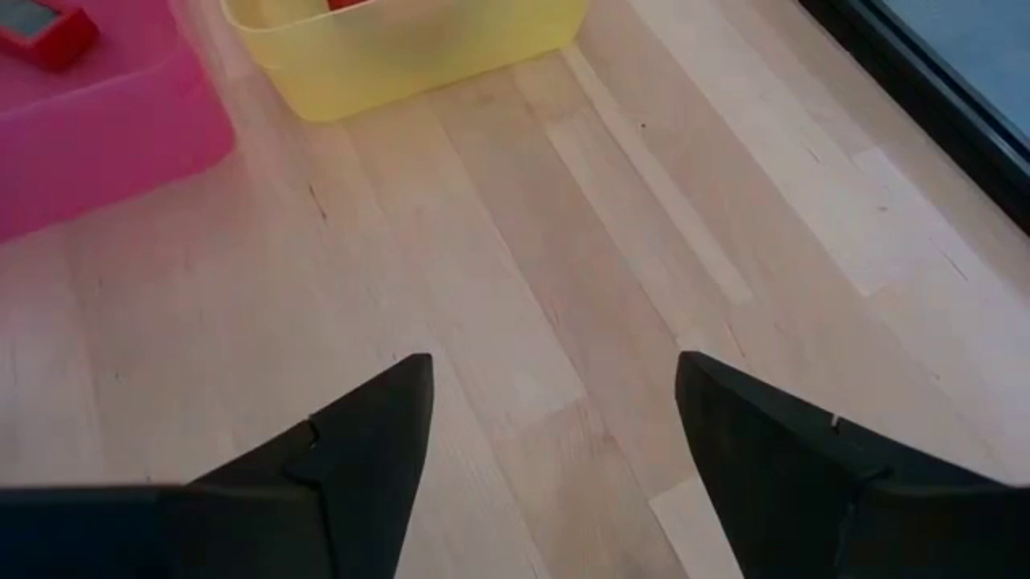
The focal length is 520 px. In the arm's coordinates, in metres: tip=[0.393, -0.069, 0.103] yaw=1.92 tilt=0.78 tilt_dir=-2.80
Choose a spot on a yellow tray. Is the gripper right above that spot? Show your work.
Yellow tray: at (348, 58)
Going straight down, the gripper lands at: (536, 449)
Error right in the image ≈ -0.087 m
Error up in the image ≈ 0.169 m
Image right, in the arm's axes = (cos(yaw), sin(yaw)) = (cos(1.92), sin(1.92)) = (-0.342, 0.940)
Image up, in the arm's axes = (-sin(yaw), cos(yaw)) = (-0.940, -0.342)
Move = error right × image right + error up × image up = -0.087 × (-0.342, 0.940) + 0.169 × (-0.940, -0.342) = (-0.129, -0.140) m
New position = tip + move = (0.393, -0.069) + (-0.129, -0.140) = (0.264, -0.209) m
Length of the move = √((-0.129)² + (-0.140)²) = 0.190 m
Lined up (within 0.02 m)? 0.190 ≥ 0.02, so no
